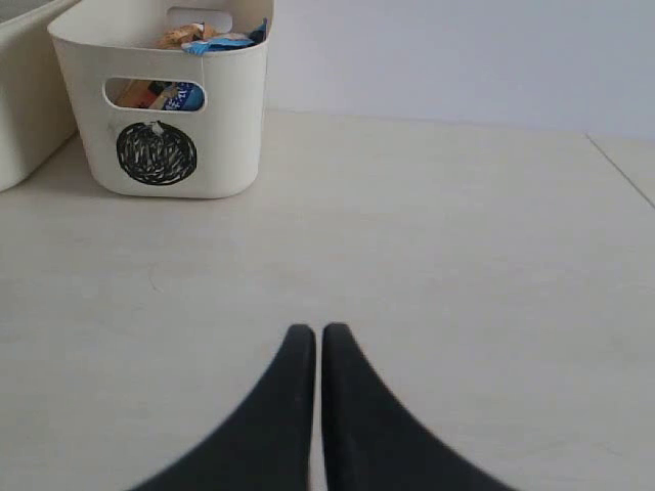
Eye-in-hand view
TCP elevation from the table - 174 millimeters
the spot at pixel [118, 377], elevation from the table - 0 millimeters
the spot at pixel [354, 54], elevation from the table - 78 millimeters
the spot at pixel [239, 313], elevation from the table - 0 millimeters
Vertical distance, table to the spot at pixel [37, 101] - 69 millimeters
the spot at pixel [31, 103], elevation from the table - 69 millimeters
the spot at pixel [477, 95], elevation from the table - 40 millimeters
